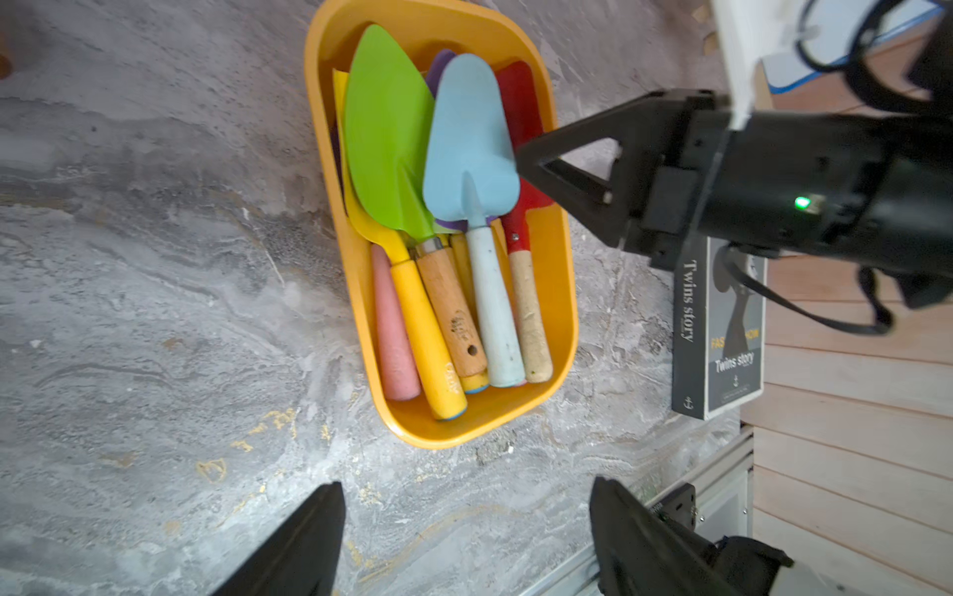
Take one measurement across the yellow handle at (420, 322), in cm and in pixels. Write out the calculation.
Physical size ≈ 9.9 cm
Endpoints: (401, 263), (452, 418)
Size in the image = √((452 - 401)² + (418 - 263)²) = 163 px
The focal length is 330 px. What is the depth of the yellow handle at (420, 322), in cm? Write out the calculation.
Depth = focal length × physical size / size in the image = 330 × 9.9 / 163 = 20.0 cm
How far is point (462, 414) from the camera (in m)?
0.227
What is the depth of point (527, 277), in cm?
24.0
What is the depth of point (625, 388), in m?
0.398
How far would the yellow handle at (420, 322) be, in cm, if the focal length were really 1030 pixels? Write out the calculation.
Depth = focal length × physical size / size in the image = 1030 × 9.9 / 163 = 62.6 cm
